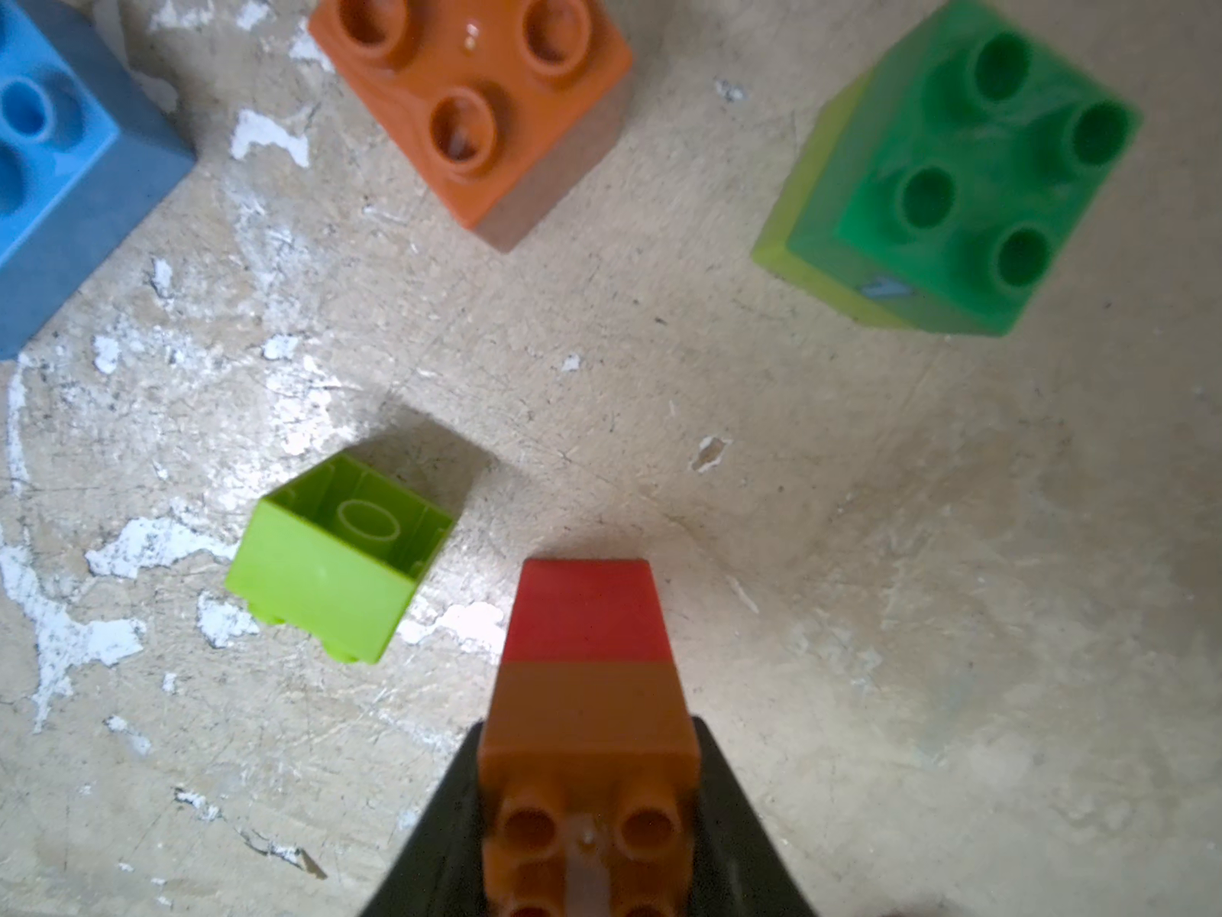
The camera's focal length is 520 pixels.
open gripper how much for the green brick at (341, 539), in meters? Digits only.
0.031
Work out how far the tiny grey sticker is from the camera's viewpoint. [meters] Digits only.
0.085
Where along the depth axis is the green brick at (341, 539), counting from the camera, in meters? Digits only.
0.094
